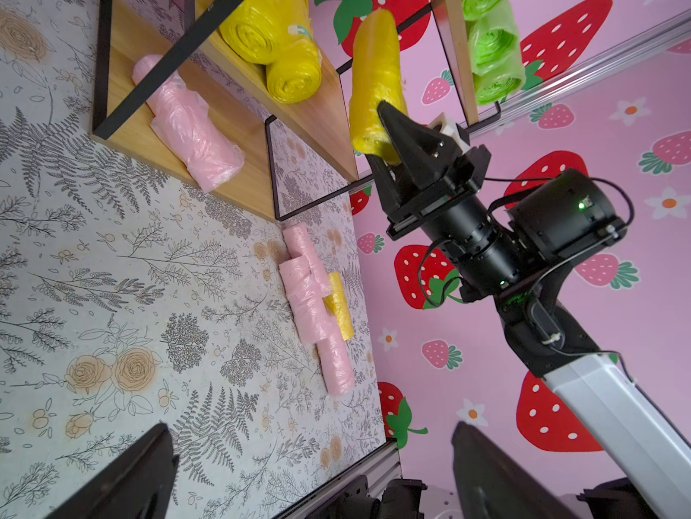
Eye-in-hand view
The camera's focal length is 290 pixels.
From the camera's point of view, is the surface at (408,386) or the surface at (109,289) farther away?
The surface at (408,386).
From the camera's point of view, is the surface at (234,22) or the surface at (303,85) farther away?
The surface at (303,85).
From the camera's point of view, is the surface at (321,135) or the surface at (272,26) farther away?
The surface at (321,135).
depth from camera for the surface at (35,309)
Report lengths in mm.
Approx. 209mm.
